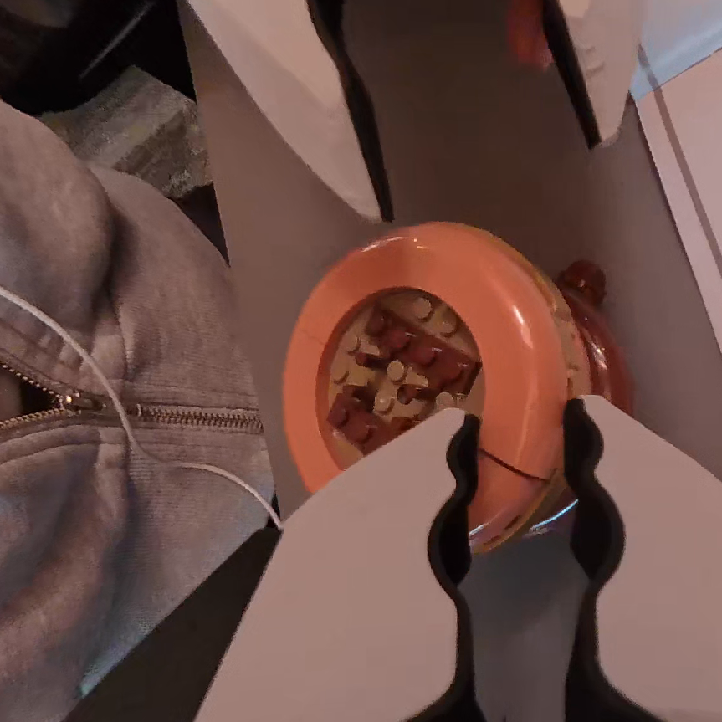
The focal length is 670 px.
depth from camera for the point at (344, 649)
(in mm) Maybe 75 millimeters.
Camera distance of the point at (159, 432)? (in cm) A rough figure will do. I'd say 31 centimeters.
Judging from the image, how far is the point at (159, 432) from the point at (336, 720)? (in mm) Around 251 millimeters.
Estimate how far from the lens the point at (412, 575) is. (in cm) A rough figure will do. It's about 8 centimeters away.
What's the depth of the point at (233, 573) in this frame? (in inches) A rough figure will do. I'd estimate 4 inches.
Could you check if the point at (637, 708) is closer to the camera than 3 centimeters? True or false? False.
